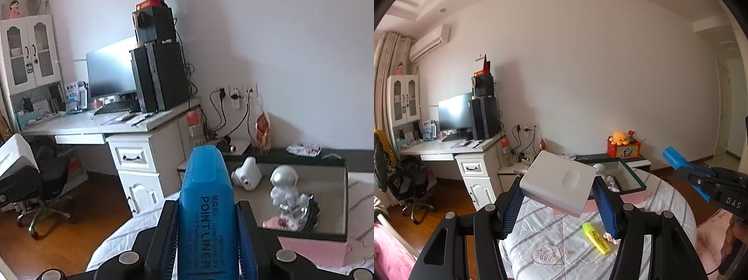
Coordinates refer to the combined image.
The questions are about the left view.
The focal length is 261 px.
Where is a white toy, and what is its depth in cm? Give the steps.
Position in the image: (248, 173)
Edge pixels: (238, 186), (257, 166)
Size in the image = sqrt((257 - 238)^2 + (186 - 166)^2) = 28 px
Physical size: about 5.6 cm
Distance from the camera = focal length * physical size / size in the image = 261 * 5.6 / 28 = 52.2 cm
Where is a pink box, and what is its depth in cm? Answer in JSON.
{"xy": [311, 249], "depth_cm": 29.5}
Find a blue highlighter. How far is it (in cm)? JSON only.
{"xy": [208, 247], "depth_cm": 9.0}
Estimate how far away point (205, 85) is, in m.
1.533
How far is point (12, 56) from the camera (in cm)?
166.9
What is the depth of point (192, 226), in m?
0.096
